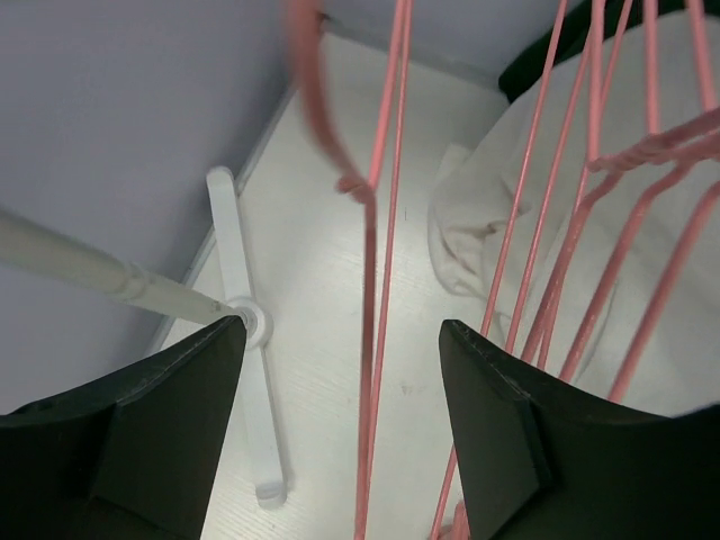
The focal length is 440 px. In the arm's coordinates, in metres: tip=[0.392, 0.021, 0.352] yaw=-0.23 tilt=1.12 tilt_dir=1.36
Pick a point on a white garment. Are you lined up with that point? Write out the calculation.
White garment: pixel (676, 381)
Spot straight below the gripper: (361, 365)
Offset right in the image ≈ 0.259 m
Offset up in the image ≈ -0.016 m
Image right, in the arm's axes = (cos(yaw), sin(yaw)) = (cos(-0.23), sin(-0.23)) = (0.974, -0.228)
Image up, in the arm's axes = (-sin(yaw), cos(yaw)) = (0.228, 0.974)
Move = offset right × image right + offset up × image up = 0.259 × (0.974, -0.228) + (-0.016) × (0.228, 0.974) = (0.249, -0.075) m
New position = tip + move = (0.392, 0.021) + (0.249, -0.075) = (0.641, -0.054) m
Distance to move = √(0.249² + (-0.075)²) = 0.260 m
Lined up (within 0.02 m)? 0.260 ≥ 0.02, so no
